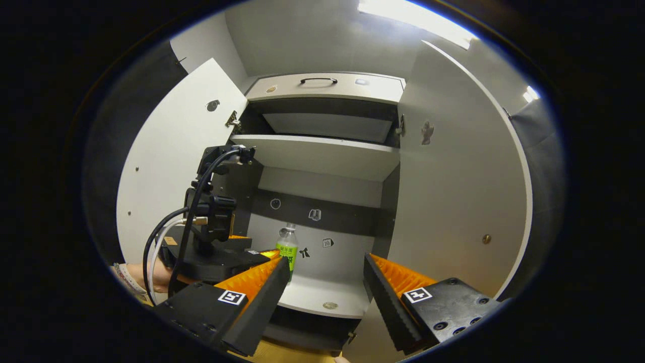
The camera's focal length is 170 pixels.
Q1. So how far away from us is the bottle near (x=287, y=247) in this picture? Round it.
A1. 39 cm

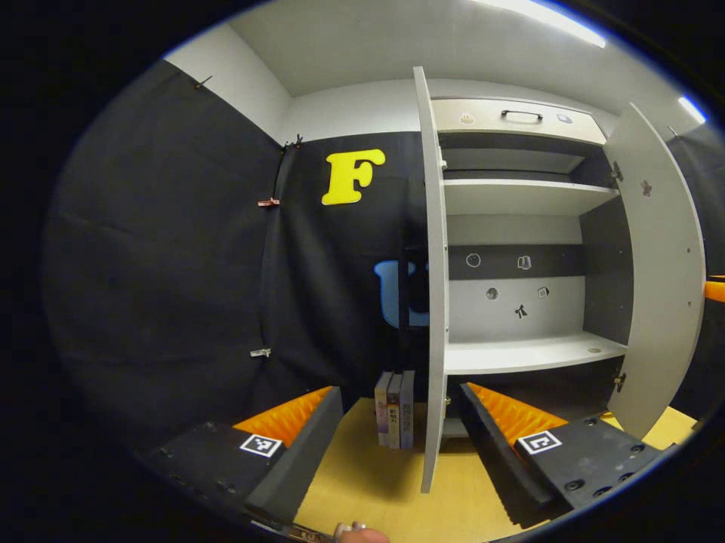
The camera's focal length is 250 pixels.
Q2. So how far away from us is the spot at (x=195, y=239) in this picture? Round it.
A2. 64 cm

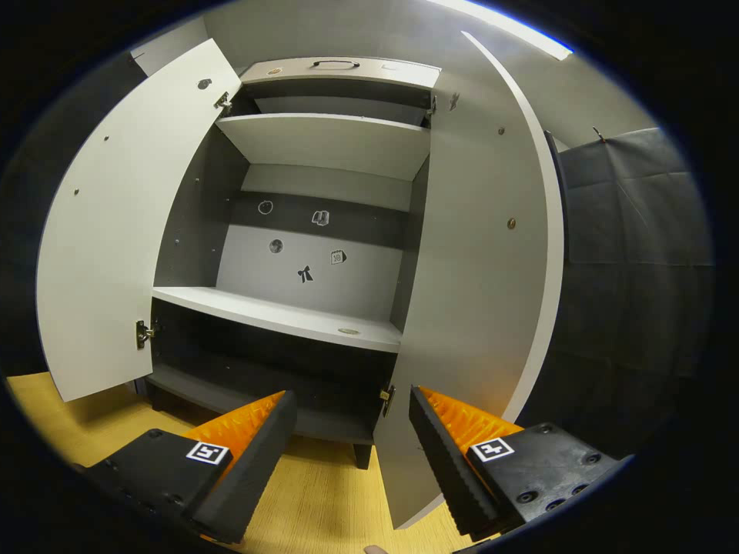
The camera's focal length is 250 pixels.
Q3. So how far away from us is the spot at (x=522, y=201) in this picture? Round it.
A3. 13 cm

